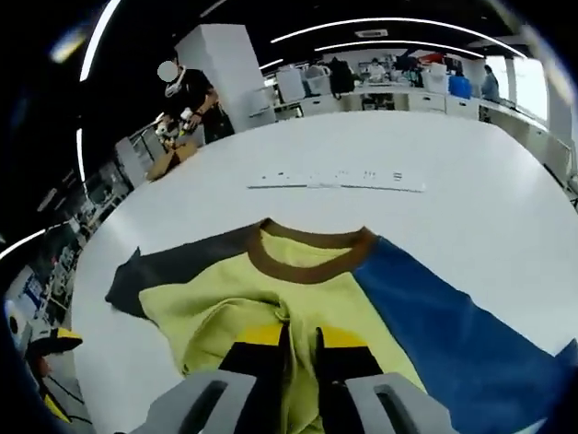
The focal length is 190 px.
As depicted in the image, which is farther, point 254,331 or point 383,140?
point 383,140

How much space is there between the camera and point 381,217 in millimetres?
199

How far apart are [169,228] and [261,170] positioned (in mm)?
230

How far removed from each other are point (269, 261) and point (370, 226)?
112mm

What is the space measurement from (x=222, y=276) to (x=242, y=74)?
122.95 inches

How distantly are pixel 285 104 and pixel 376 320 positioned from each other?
237.2cm

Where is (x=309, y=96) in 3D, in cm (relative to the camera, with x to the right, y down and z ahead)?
(21.7, -138.0, 190.5)

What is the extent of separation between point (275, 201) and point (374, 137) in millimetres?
283

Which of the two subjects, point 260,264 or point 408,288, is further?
point 260,264

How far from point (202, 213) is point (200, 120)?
107.5 centimetres

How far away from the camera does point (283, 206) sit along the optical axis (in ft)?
0.893

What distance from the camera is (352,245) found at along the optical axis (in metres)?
0.177

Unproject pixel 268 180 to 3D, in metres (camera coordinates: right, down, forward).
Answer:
(-0.038, -0.068, 0.356)

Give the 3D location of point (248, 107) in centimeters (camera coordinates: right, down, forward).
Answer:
(-57.9, -157.5, 243.6)

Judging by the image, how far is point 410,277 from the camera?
0.432 ft

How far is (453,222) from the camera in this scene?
0.511 feet

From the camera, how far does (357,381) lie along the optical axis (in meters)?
0.047

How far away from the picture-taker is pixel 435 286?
11.7cm

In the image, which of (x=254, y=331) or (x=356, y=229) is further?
(x=356, y=229)

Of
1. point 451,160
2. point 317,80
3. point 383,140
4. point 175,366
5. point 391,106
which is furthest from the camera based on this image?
point 391,106

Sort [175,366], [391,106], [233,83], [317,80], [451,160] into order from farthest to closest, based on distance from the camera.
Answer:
[391,106], [233,83], [317,80], [451,160], [175,366]

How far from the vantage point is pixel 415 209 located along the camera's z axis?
189 millimetres

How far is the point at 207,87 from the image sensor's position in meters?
1.052
